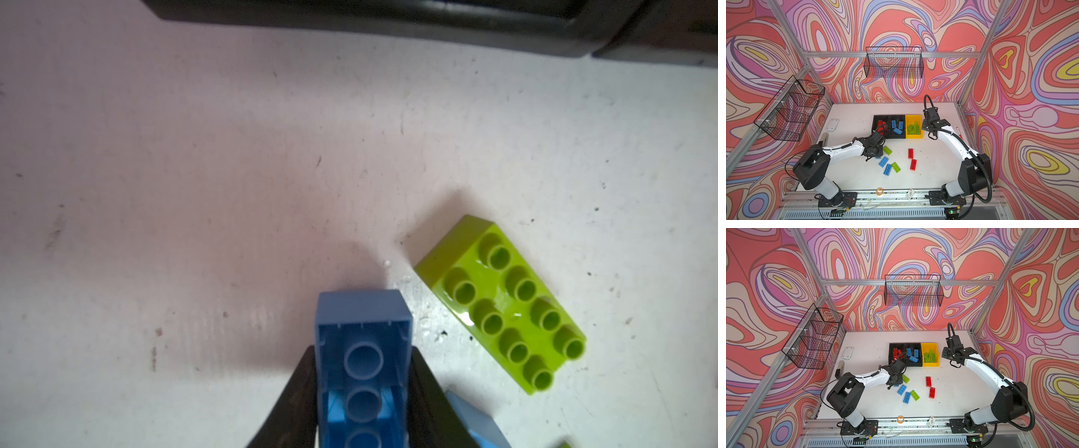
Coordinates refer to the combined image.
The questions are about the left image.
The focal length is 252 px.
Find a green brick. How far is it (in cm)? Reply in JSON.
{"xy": [502, 302], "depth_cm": 9.3}
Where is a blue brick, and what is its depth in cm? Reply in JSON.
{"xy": [363, 310], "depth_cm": 8.5}
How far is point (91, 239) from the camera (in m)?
0.091
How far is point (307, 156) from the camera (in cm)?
9.4
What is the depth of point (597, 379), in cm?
12.7
